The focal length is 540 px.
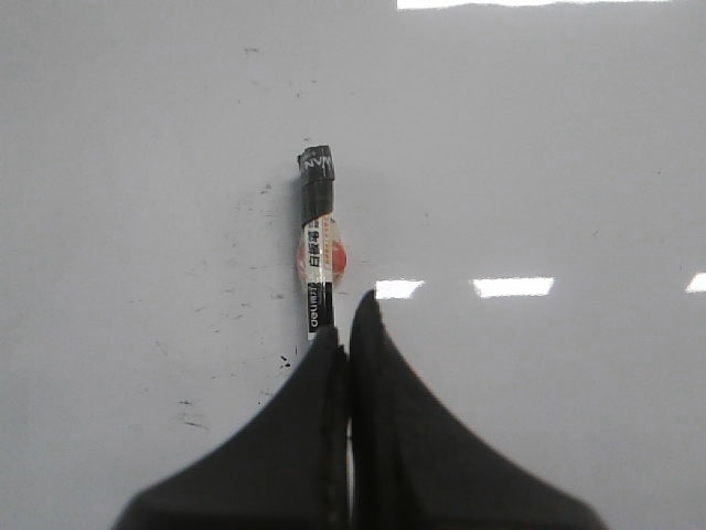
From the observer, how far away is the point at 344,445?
89 mm

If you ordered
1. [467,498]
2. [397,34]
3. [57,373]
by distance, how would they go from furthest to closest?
[397,34], [57,373], [467,498]

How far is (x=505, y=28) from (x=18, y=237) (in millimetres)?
338

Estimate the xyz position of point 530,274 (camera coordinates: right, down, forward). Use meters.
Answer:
(0.109, 0.021, 0.337)

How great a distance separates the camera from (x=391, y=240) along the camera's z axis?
0.339 meters

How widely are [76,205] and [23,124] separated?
65 mm

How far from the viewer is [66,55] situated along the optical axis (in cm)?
35.3

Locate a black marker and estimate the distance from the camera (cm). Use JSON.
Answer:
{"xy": [317, 199], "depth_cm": 31.2}

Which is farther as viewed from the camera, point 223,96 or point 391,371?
point 223,96

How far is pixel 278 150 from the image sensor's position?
0.346 meters

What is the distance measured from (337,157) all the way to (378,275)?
0.080 m

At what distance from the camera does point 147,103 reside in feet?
1.145

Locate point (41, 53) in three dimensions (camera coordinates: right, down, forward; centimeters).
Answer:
(-20.2, -12.1, 35.3)

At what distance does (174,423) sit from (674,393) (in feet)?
0.971

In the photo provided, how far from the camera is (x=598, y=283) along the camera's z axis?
33.7 cm

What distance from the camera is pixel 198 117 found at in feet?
1.142

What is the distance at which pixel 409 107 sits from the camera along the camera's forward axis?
13.89 inches

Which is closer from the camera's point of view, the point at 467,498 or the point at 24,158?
the point at 467,498
